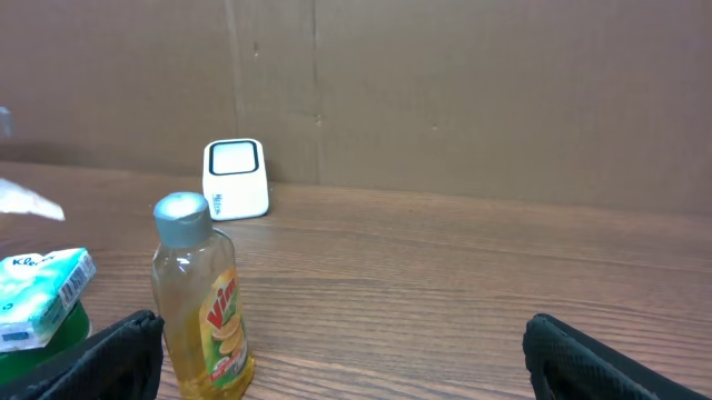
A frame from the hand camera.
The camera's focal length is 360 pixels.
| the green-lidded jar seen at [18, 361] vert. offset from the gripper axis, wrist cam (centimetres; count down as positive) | 10.9 |
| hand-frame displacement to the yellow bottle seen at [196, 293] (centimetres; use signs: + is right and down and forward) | (-9.9, 7.7, 10.8) |
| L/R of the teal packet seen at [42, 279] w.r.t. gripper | left |
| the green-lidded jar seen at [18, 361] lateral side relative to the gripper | left |
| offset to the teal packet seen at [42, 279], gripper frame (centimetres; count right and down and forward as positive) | (-20.2, 7.3, 11.6) |
